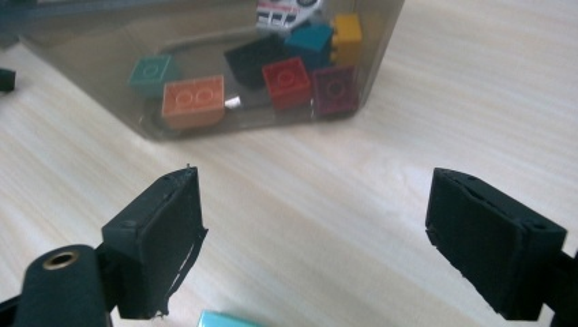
Comparing the box seen at [102, 41] and the spot at pixel [416, 33], the more distant object is the spot at pixel [416, 33].
A string stretched from the spot at pixel [318, 188] to the box seen at [102, 41] would measure sixteen centimetres.
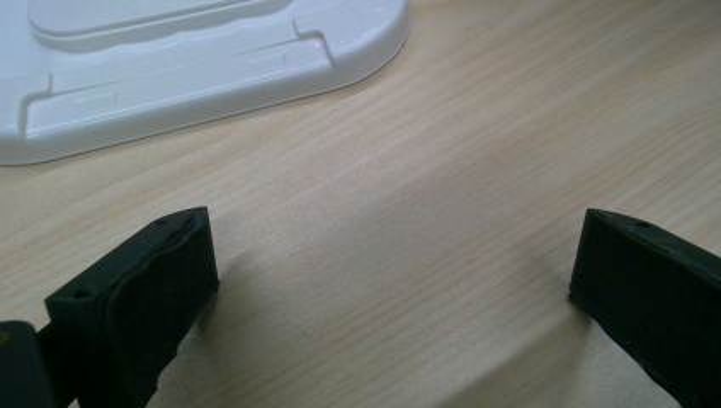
Comparing the spot at pixel [658, 379] and the white lid seen at [170, 68], the more distant object is the white lid seen at [170, 68].
A string stretched from the white lid seen at [170, 68] to the spot at pixel [376, 82] would measure seven centimetres.
